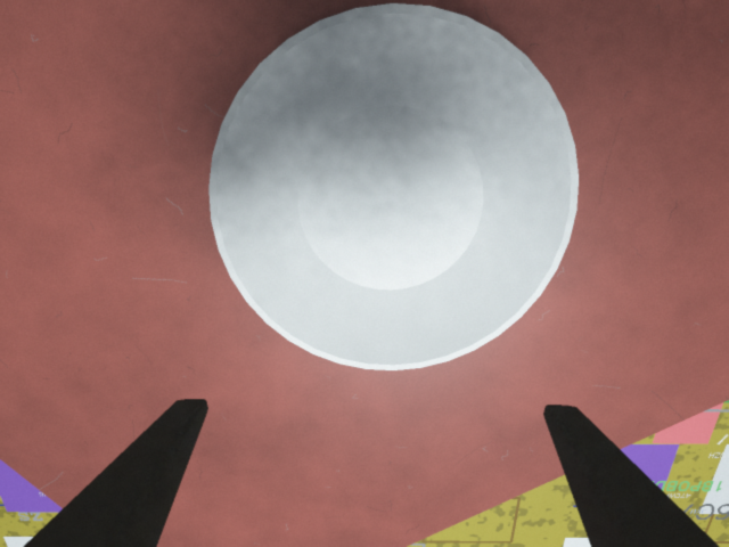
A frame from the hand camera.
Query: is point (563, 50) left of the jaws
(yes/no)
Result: no
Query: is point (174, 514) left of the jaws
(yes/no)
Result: yes
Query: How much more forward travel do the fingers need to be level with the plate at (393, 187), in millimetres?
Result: about 112 millimetres
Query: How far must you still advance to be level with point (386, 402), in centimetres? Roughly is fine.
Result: about 10 centimetres
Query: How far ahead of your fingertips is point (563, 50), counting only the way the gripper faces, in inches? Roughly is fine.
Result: about 5 inches
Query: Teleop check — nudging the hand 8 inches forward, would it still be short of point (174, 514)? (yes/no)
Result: no
